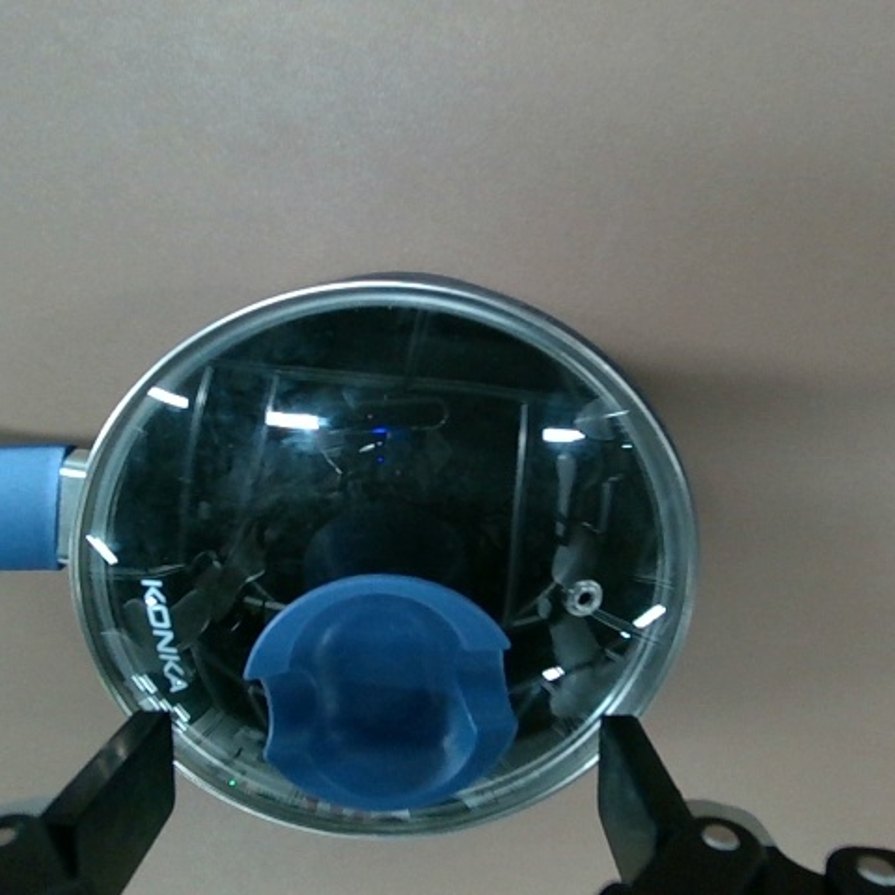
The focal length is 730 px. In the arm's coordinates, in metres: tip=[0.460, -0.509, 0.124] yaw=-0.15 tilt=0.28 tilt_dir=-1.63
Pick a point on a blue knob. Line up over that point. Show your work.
Blue knob: pixel (379, 692)
Where the gripper would land: (389, 728)
Gap right in the picture ≈ -0.002 m
Gap up in the picture ≈ 0.009 m
Picture right, in the arm's axes = (cos(yaw), sin(yaw)) = (cos(-0.15), sin(-0.15)) = (0.989, -0.149)
Picture up, in the arm's axes = (-sin(yaw), cos(yaw)) = (0.149, 0.989)
Move = gap right × picture right + gap up × picture up = -0.002 × (0.989, -0.149) + 0.009 × (0.149, 0.989) = (-0.001, 0.009) m
Target = tip + move = (0.460, -0.509) + (-0.001, 0.009) = (0.459, -0.500) m
Distance to move = √((-0.001)² + 0.009²) = 0.009 m
Lined up to begin with (within 0.02 m)? 0.009 < 0.02, so yes
